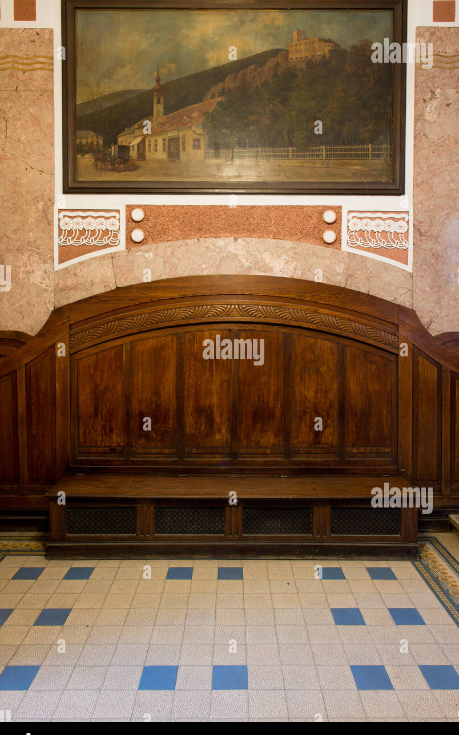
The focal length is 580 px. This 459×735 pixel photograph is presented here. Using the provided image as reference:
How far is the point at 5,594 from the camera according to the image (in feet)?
11.1

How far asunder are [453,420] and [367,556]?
49.7 inches

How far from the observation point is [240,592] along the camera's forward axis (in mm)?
3387

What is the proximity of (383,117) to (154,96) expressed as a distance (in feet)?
5.59

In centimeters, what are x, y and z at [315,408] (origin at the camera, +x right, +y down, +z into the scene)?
(65, 31, 433)

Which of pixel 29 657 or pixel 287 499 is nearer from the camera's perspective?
pixel 29 657

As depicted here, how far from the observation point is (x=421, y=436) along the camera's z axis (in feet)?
14.3

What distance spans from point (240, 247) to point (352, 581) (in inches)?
96.5

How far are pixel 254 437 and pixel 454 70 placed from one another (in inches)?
121

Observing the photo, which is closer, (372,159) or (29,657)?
(29,657)

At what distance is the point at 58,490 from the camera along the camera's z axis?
12.8 feet

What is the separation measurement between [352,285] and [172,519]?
84.1 inches

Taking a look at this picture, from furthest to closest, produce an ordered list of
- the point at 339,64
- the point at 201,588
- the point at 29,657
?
the point at 339,64 > the point at 201,588 > the point at 29,657

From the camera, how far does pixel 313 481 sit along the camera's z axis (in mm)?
4144

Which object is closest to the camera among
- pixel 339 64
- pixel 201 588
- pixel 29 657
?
pixel 29 657

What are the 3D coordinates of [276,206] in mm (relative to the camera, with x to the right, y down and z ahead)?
(346, -1201, 4331)

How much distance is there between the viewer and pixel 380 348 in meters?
4.31

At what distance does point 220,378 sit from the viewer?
4.34 m

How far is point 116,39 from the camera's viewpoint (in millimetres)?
4311

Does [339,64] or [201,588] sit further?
[339,64]

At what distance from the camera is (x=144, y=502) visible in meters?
3.84

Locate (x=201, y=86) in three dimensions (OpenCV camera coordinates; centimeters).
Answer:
(-20, -207, 431)

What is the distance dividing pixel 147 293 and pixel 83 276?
1.65 feet
